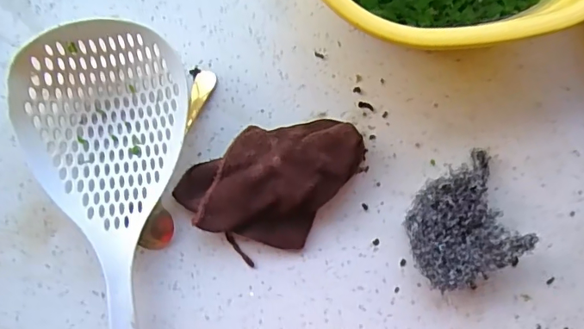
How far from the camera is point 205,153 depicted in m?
0.425

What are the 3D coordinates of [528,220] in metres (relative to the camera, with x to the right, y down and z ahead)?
(0.203, 0.048, 0.429)

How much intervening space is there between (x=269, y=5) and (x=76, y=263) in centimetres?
27.8

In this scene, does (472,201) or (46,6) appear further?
(46,6)

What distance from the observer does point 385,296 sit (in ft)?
1.370

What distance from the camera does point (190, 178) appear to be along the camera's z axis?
41.9 cm

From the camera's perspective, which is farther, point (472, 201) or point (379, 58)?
point (379, 58)

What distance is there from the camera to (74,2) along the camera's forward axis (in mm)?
442

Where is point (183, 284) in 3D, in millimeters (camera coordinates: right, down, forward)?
(-91, 101, 417)

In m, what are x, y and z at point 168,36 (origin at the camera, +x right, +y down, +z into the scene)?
(-0.108, -0.112, 0.437)

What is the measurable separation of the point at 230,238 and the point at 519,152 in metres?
0.262

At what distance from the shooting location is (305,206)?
398 millimetres

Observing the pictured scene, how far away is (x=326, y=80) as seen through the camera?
43.6cm

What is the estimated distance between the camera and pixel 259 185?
38.4cm

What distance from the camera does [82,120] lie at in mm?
423

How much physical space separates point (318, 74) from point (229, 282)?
0.634 feet

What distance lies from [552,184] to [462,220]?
109mm

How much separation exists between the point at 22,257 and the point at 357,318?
11.27 inches

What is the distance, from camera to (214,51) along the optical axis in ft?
1.441

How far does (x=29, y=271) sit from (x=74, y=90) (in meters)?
0.157
